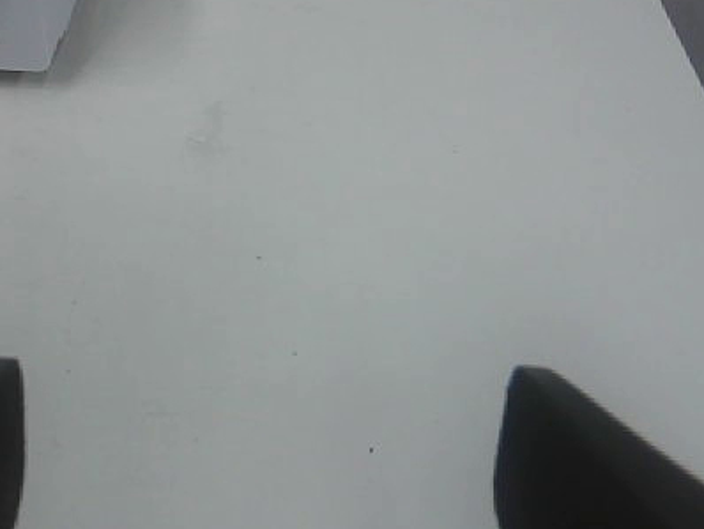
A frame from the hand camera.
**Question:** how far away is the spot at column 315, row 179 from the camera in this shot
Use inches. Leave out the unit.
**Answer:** 18.9

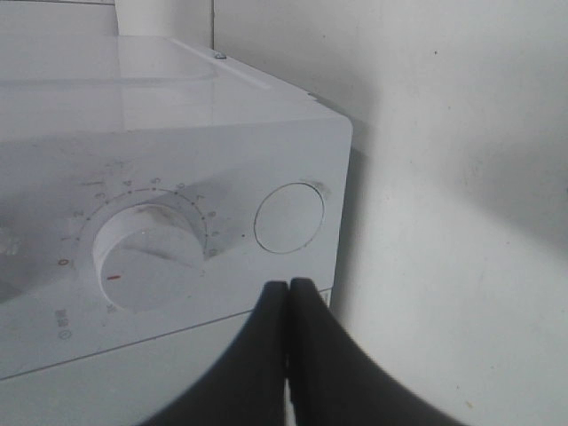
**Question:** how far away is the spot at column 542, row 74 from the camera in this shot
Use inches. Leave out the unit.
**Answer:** 5.2

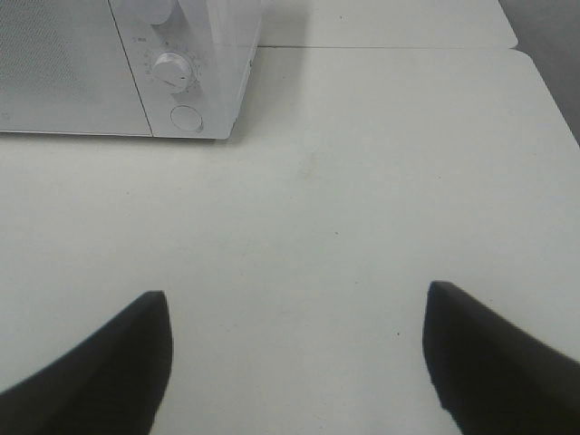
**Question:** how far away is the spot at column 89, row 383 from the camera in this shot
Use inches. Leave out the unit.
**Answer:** 3.0

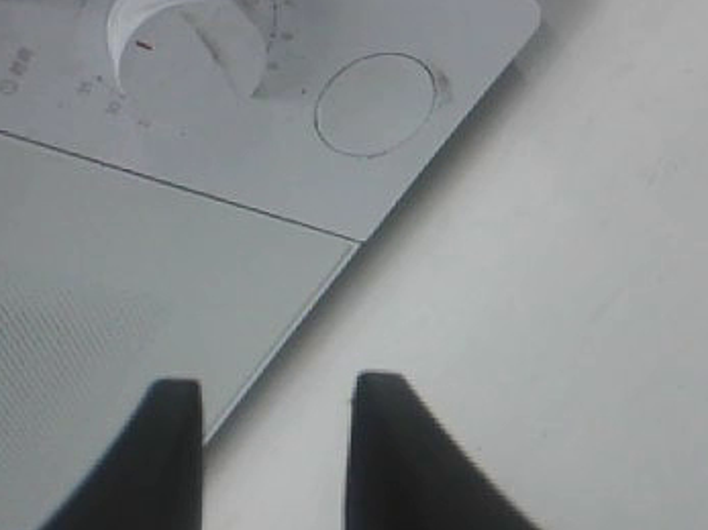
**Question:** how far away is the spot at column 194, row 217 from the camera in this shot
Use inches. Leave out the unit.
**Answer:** 11.4

